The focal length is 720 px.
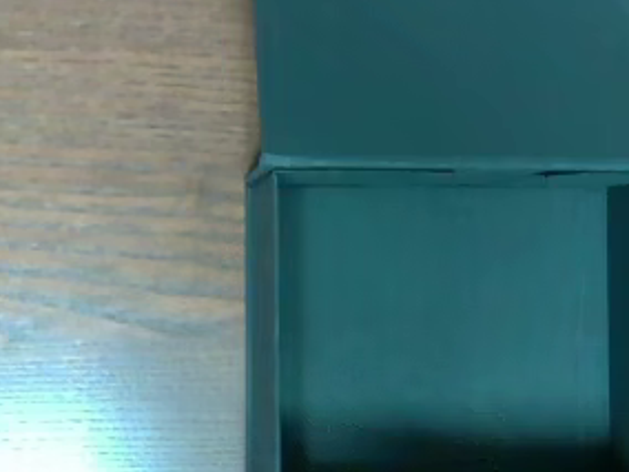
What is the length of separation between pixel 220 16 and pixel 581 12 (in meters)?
0.178

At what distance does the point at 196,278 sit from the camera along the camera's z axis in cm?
36.0

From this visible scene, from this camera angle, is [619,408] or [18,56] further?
[619,408]

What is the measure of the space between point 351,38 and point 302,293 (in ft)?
0.426

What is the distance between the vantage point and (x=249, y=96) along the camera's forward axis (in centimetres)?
36.4

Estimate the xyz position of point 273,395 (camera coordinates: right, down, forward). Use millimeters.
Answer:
(-16, 62, 285)

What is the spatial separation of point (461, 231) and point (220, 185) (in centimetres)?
12.9

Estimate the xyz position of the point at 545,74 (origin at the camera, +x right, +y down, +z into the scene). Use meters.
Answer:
(0.105, -0.074, 0.326)

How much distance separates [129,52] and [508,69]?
183mm

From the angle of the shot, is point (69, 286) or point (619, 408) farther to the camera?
point (619, 408)

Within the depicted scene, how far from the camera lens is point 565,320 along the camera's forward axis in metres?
0.395

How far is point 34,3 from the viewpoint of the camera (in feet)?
1.128

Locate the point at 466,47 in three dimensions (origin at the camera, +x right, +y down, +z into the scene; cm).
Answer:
(6.9, -8.6, 32.6)

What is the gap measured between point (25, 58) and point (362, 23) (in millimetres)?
164

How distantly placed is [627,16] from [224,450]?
29.3cm

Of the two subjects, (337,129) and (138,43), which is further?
(138,43)

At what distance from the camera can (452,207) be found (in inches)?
15.07

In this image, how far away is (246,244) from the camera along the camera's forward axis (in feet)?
1.188

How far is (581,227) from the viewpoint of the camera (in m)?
0.396

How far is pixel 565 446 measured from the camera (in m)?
0.395

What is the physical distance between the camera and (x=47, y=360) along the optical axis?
34.9 centimetres

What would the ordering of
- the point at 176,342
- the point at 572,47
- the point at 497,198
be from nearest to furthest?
the point at 572,47, the point at 176,342, the point at 497,198

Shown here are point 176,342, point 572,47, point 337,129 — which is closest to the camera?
point 337,129
